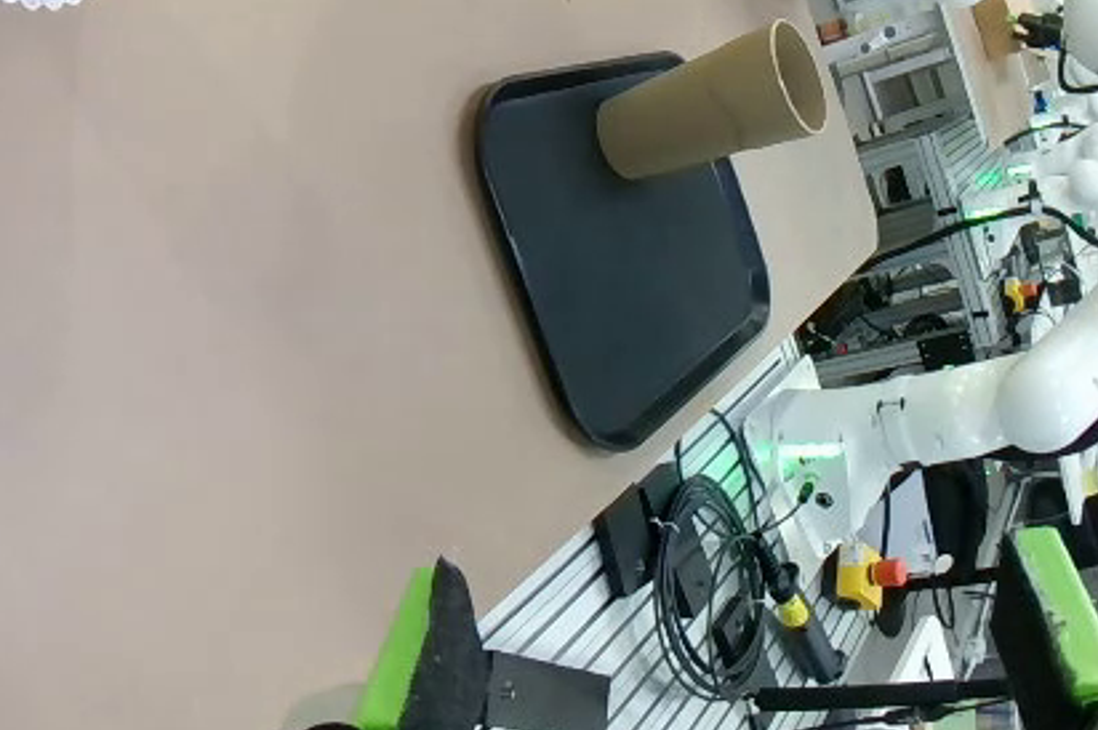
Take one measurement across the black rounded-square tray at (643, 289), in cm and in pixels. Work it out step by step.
Actual size: about 26.6 cm
Edges: (567, 70), (686, 400)
Size in the image = sqrt((686 - 567)^2 + (400 - 70)^2) = 351 px
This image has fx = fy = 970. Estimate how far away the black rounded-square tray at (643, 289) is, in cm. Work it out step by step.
Depth = focal length * actual size / size in the image = 970 * 26.6 / 351 = 73.5 cm
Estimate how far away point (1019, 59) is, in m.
3.07
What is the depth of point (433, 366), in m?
0.53
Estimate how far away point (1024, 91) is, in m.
3.05
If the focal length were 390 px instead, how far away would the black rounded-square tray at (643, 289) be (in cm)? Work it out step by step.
Depth = focal length * actual size / size in the image = 390 * 26.6 / 351 = 29.6 cm
